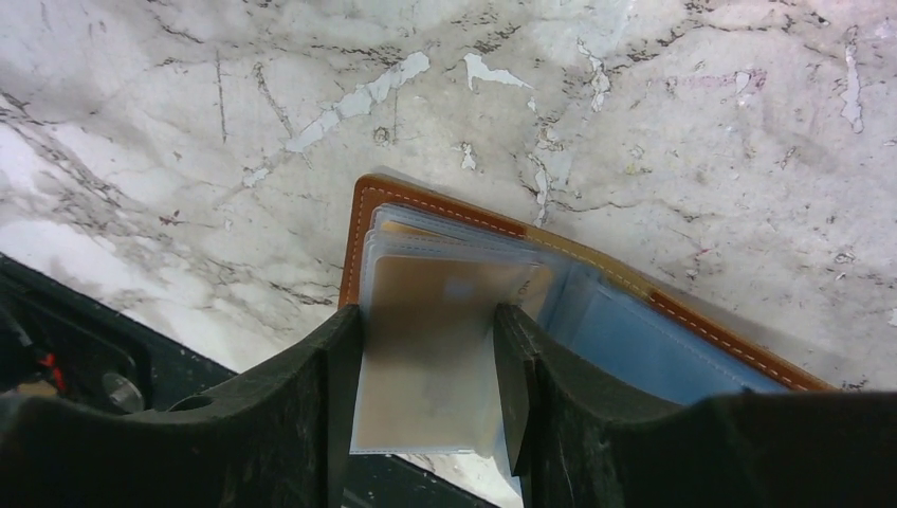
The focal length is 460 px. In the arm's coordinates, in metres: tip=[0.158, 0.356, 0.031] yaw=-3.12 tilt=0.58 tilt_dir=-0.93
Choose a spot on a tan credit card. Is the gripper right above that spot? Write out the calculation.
Tan credit card: pixel (427, 388)
Where the gripper would land: (431, 313)
Offset right in the image: about 0.000 m
Offset up in the image: about -0.028 m
Image right, in the arm's axes = (cos(yaw), sin(yaw)) = (cos(-3.12), sin(-3.12)) = (-1.000, -0.022)
Image up, in the arm's axes = (-sin(yaw), cos(yaw)) = (0.022, -1.000)
Move = offset right * image right + offset up * image up = 0.000 * (-1.000, -0.022) + (-0.028) * (0.022, -1.000) = (-0.001, 0.028) m
Goal = tip + move = (0.158, 0.356) + (-0.001, 0.028) = (0.157, 0.384) m
Length of the move = sqrt((-0.001)^2 + 0.028^2) = 0.028 m
Lined up (within 0.02 m)? 0.028 >= 0.02, so no
